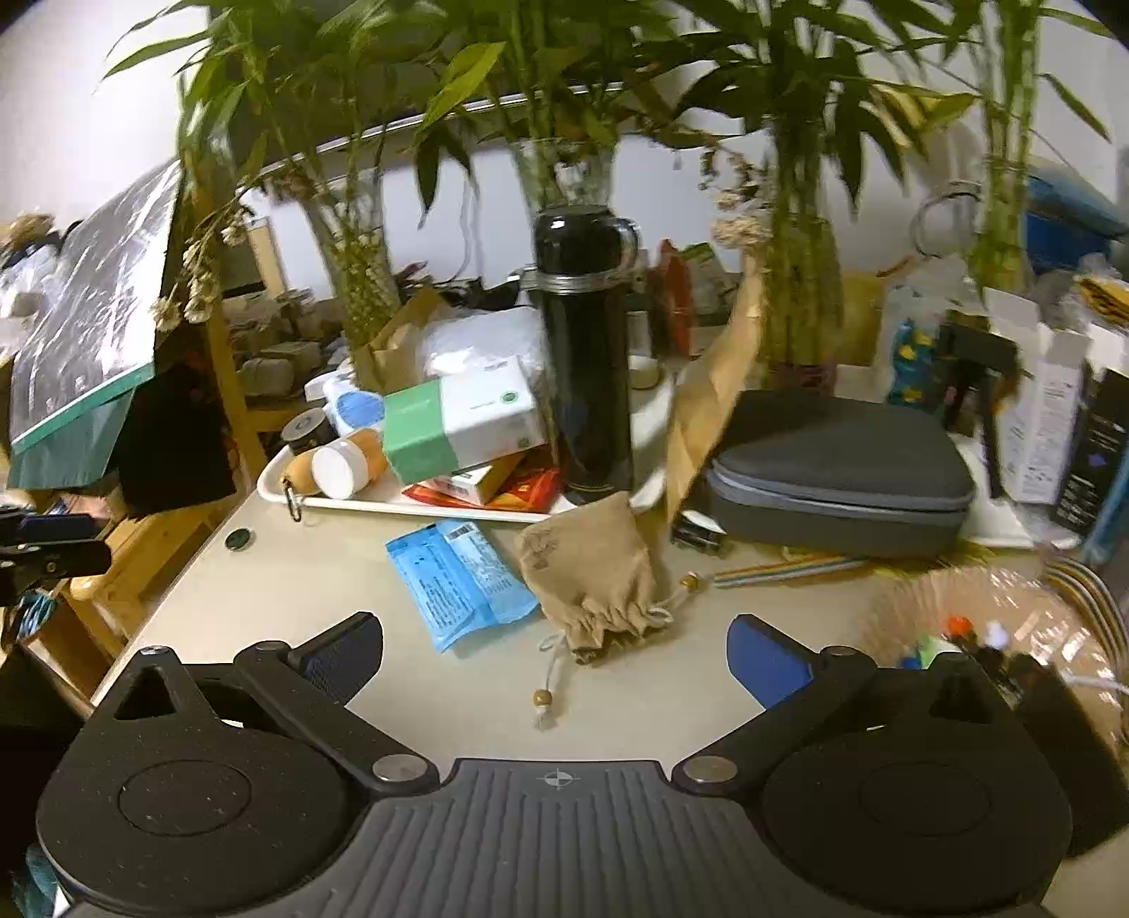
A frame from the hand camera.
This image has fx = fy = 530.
If the grey zip case near [840, 474] were pushed sideways toward the image's nearest edge, would it go right or left? Return JSON.
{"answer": "right"}

Would nudging the camera leftward bring the grey zip case near [840, 474] closer to the middle of the view? Return JSON.
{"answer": "no"}

